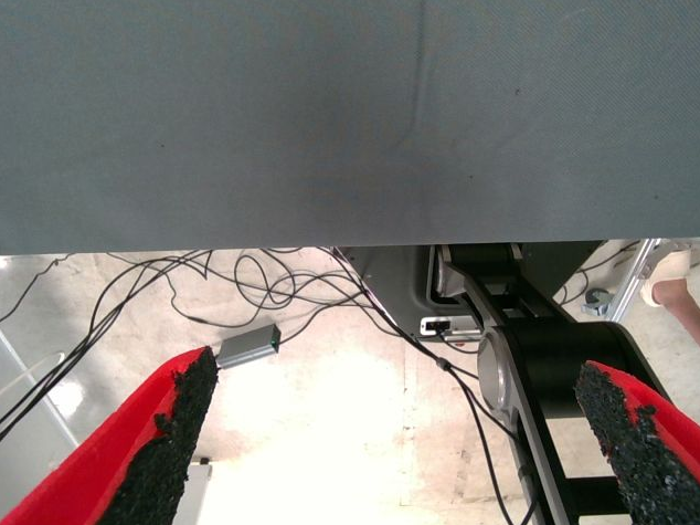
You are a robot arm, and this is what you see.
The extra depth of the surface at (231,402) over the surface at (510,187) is 135 centimetres.
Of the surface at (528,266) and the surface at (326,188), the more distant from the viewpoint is the surface at (528,266).
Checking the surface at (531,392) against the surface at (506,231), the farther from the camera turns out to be the surface at (531,392).
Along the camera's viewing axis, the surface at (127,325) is 136 centimetres out.
